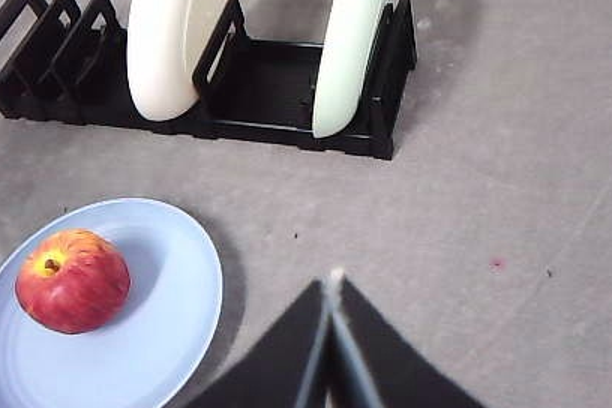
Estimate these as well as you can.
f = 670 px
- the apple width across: 0.07 m
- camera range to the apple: 0.48 m
